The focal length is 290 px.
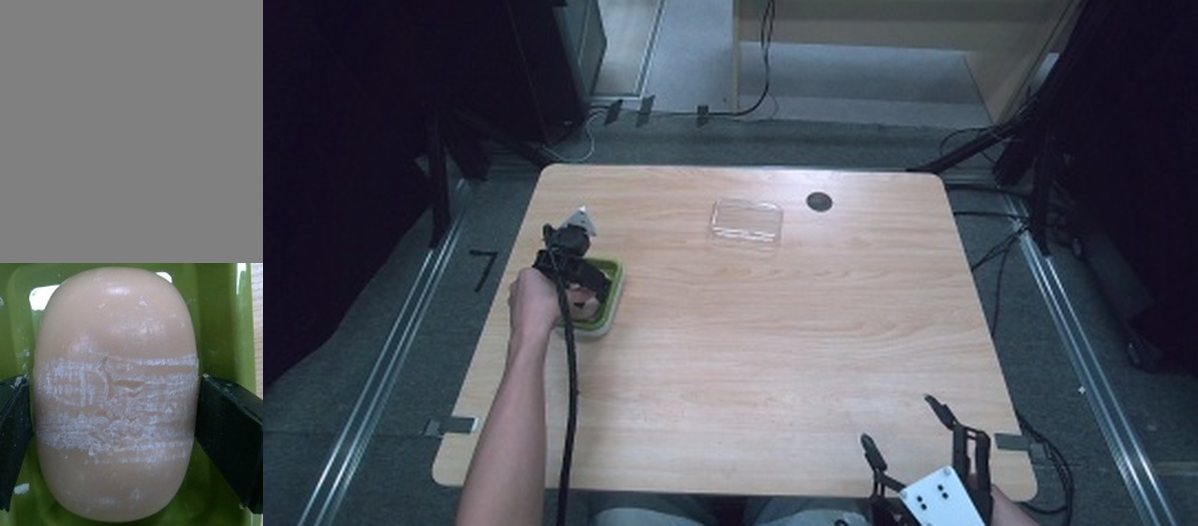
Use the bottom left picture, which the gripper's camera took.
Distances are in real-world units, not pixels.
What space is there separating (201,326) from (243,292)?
0.052ft

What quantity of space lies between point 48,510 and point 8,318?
0.08 m

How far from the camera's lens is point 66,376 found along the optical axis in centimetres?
7.9

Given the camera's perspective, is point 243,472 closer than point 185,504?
Yes

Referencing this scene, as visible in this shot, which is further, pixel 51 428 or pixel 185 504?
pixel 185 504

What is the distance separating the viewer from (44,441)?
8.4 cm

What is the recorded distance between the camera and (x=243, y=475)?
0.251 feet

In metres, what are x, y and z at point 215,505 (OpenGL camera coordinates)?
(0.031, -0.042, -0.115)

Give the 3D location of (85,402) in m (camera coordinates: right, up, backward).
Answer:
(-0.013, -0.002, -0.080)

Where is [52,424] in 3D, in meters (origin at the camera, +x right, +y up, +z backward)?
(-0.023, -0.009, -0.082)

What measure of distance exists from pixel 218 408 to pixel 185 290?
4.6 cm

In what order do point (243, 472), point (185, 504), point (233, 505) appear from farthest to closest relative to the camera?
point (185, 504) → point (233, 505) → point (243, 472)

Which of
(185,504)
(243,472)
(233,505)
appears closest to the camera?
(243,472)

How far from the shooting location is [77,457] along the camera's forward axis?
0.08 meters

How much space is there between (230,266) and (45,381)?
6.9 cm

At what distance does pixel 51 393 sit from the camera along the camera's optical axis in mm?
81

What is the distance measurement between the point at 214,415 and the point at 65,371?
0.04 meters

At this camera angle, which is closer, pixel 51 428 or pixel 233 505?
pixel 51 428

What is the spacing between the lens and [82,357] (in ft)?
0.25

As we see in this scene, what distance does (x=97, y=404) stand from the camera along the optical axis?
80 mm

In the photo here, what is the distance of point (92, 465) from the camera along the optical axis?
84mm

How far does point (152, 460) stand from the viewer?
8.5 centimetres

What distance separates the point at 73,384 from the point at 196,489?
70 millimetres
